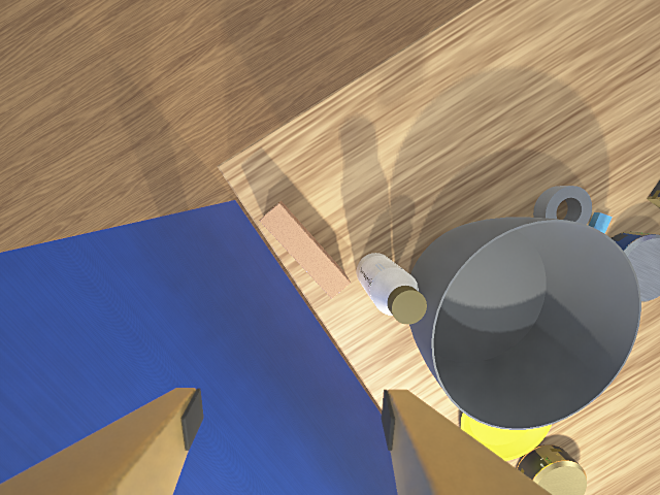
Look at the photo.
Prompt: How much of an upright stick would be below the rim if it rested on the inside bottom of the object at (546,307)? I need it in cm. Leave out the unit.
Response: 9.9

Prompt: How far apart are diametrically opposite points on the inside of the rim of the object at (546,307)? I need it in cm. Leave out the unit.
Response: 20.4

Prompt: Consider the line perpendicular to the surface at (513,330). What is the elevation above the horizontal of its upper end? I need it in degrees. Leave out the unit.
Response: 90

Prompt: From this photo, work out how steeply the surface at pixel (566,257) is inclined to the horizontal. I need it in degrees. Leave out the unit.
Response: 81

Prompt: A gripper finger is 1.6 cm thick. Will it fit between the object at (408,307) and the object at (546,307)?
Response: Nope

